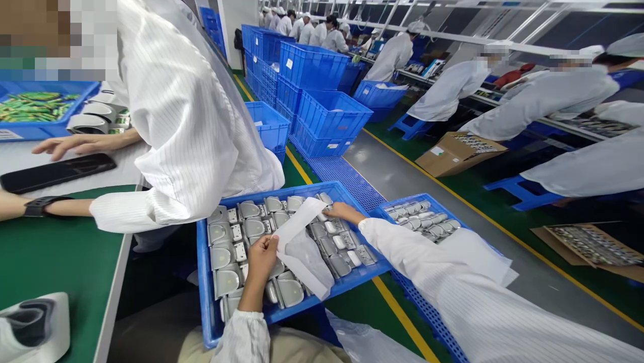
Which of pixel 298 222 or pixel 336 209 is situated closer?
pixel 298 222

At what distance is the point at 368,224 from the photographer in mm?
475

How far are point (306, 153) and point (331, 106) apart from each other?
646 mm

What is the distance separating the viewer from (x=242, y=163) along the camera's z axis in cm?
41.8

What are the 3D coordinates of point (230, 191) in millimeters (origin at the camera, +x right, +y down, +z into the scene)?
(-311, 45, 494)

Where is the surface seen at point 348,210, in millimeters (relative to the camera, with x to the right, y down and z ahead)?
(88, 134, 578)

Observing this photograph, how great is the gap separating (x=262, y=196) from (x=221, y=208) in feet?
0.47

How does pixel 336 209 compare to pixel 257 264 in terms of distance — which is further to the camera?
pixel 336 209

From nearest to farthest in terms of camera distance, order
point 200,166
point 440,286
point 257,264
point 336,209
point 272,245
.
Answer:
1. point 200,166
2. point 440,286
3. point 257,264
4. point 272,245
5. point 336,209

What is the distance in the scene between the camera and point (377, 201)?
52.36 inches

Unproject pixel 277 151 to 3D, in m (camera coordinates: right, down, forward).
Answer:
(-0.328, -0.289, 1.135)

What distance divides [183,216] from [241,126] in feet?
0.76

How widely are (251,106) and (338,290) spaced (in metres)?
1.41

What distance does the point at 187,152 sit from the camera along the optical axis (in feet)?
0.62

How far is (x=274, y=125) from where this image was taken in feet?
3.07

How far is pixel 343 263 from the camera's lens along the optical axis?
0.52 meters

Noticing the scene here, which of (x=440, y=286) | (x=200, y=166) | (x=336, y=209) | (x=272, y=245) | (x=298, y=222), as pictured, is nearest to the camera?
(x=200, y=166)

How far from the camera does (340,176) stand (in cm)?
151.5

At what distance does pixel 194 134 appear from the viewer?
0.615 ft

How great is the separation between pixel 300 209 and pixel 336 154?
1.32 meters

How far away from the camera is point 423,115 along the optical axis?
248.5 centimetres

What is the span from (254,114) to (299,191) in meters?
1.01
